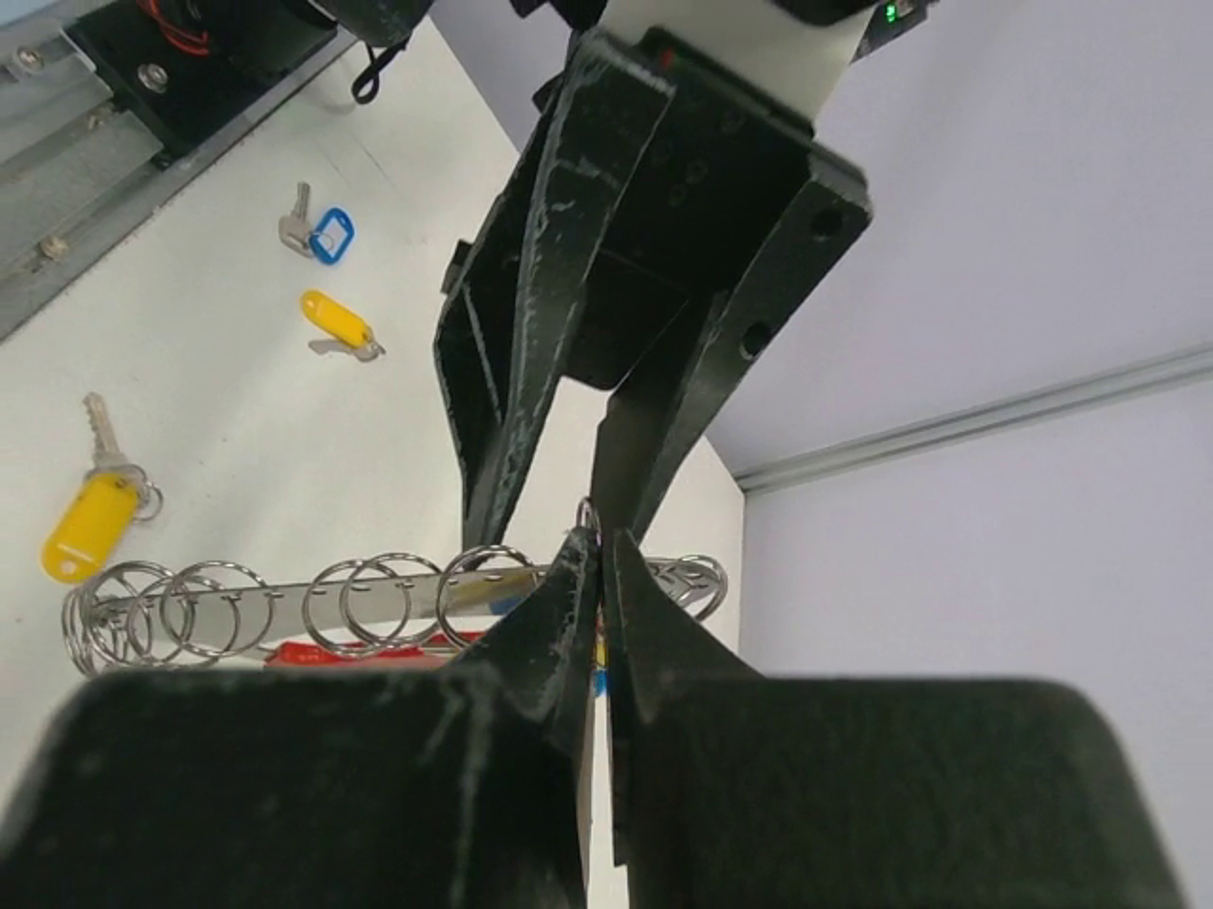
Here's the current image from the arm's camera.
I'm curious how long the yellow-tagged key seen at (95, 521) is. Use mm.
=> It's 48 millimetres long.
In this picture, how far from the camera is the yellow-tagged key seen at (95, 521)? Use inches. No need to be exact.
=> The depth is 12 inches.
